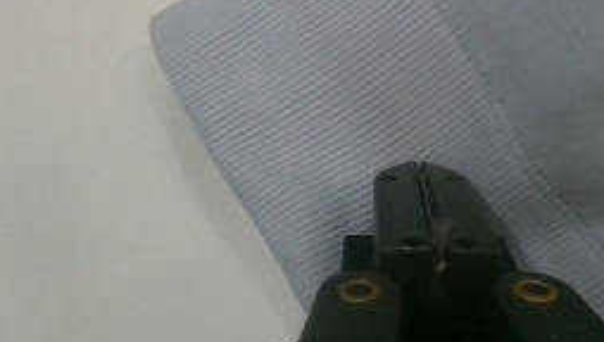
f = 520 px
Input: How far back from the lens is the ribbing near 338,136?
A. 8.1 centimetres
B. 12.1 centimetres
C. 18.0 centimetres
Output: B
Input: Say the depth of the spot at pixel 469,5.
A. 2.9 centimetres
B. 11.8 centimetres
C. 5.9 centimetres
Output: B
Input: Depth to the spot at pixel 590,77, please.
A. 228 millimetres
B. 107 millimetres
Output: B
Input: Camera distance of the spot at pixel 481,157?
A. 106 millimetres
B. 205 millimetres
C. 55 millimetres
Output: A
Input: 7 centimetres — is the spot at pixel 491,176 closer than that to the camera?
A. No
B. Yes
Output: A
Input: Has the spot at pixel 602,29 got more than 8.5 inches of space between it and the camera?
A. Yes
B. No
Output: B
